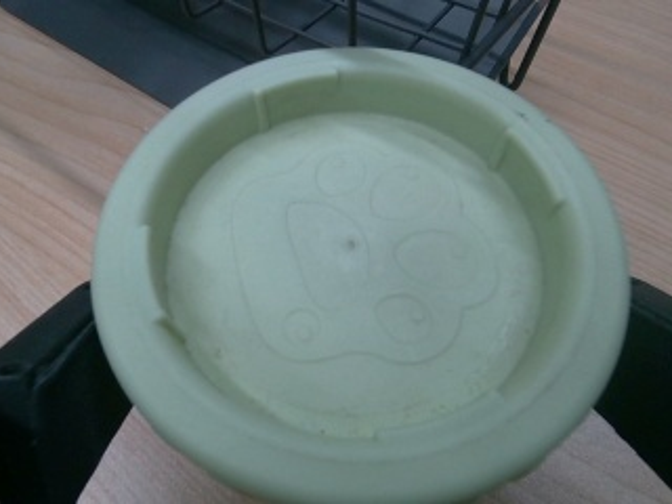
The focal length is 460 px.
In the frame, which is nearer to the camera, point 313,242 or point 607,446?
point 313,242

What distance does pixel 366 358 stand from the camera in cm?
6.5

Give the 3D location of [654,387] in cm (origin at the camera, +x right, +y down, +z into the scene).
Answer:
(4.7, 2.0, 7.1)

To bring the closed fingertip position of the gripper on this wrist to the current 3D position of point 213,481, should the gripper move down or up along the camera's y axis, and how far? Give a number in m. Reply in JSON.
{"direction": "down", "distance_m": 0.053}

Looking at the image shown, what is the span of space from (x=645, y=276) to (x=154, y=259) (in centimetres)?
14.8

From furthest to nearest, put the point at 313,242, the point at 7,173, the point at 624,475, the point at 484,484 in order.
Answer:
the point at 7,173, the point at 624,475, the point at 313,242, the point at 484,484

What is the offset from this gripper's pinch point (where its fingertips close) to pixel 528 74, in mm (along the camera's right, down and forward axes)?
(78, -81, 82)

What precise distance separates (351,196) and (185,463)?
0.09 meters

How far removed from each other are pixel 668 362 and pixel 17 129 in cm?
21.4

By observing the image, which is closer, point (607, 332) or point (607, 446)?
point (607, 332)

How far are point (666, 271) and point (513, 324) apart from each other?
11.2 centimetres

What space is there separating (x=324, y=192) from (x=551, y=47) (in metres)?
0.18

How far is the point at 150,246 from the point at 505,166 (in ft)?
0.19

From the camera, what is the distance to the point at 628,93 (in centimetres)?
18.9

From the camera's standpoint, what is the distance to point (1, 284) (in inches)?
5.51

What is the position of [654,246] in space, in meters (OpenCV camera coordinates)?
(0.103, -0.002, 0.153)

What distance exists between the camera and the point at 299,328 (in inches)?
2.62

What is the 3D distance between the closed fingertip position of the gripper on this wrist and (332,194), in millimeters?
39

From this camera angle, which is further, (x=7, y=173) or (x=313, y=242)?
(x=7, y=173)

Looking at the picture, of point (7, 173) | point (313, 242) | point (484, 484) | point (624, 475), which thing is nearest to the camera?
point (484, 484)

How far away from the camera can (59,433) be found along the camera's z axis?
0.191 ft

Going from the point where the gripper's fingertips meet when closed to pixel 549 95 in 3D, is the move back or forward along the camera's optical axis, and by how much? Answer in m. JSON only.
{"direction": "forward", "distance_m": 0.076}

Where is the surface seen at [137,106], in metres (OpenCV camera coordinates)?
(-0.081, -0.059, 0.181)

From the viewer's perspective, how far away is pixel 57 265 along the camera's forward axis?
14.4cm

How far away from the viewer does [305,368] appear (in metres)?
0.06

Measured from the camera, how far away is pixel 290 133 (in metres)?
0.08

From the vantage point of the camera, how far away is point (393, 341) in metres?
0.07
